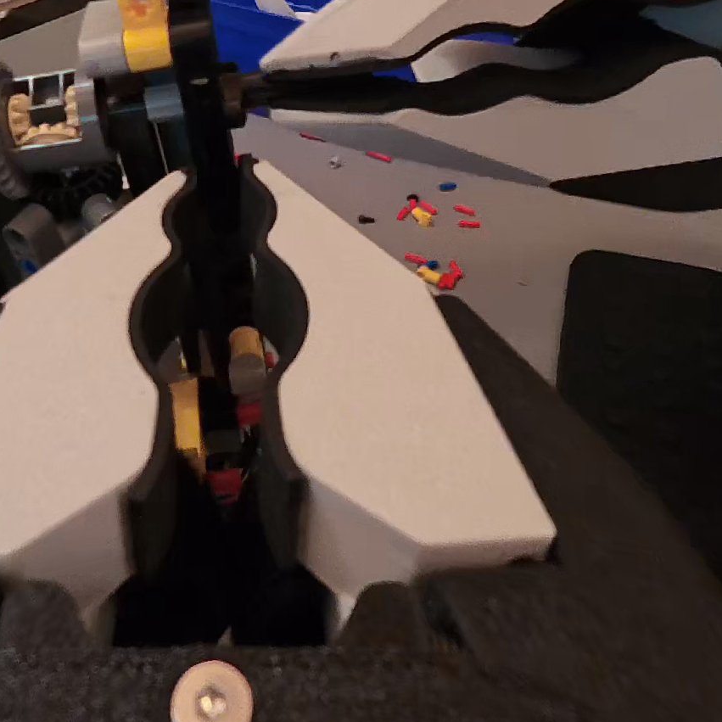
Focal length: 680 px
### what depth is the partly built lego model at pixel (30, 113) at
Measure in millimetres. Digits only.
119

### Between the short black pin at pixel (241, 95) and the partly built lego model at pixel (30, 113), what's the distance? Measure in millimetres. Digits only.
42

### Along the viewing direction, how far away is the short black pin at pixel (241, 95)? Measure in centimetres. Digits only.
12.5

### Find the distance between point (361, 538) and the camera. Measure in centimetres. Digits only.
7.3

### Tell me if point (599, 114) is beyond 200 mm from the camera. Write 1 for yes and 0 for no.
0

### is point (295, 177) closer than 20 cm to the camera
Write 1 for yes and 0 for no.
0

